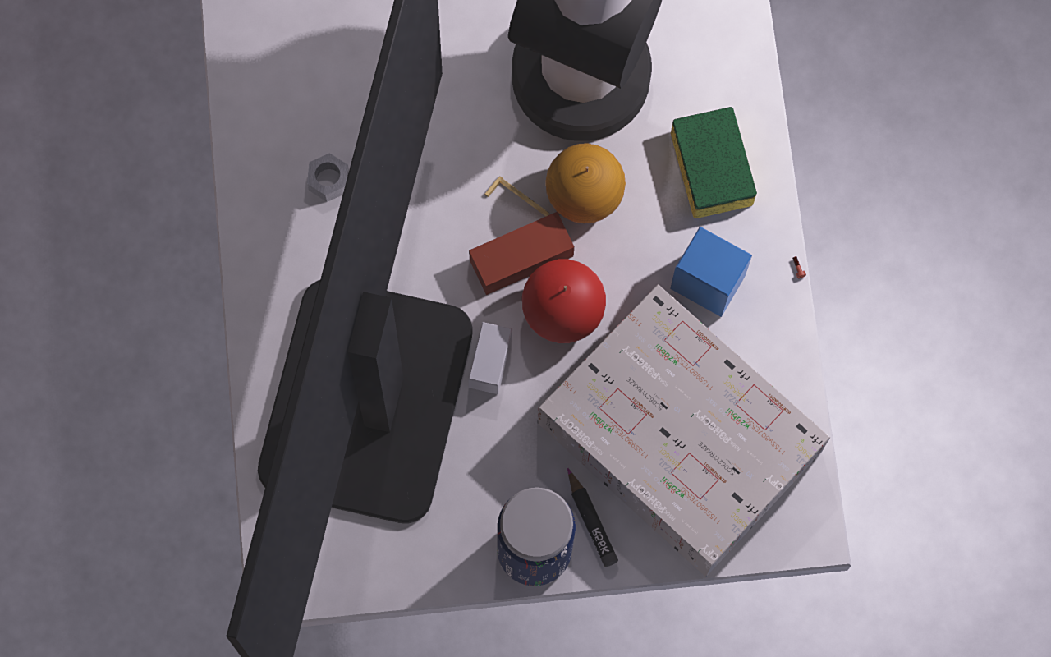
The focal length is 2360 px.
Q: Camera-to-monitor at (353, 363) range?
A) 7.7 metres B) 15.0 metres C) 2.0 metres D) 4.0 metres
A: C
Q: which one is more distant point (1045, 77) or the nut at (324, 165)
A) the nut at (324, 165) B) point (1045, 77)
A: B
Q: What's the distance to point (648, 549) from the camera position?
A) 3.3 metres B) 2.2 metres
A: B
Q: Tell me the distance from the camera to the block at (710, 271).
A) 3.6 metres B) 2.2 metres
A: B
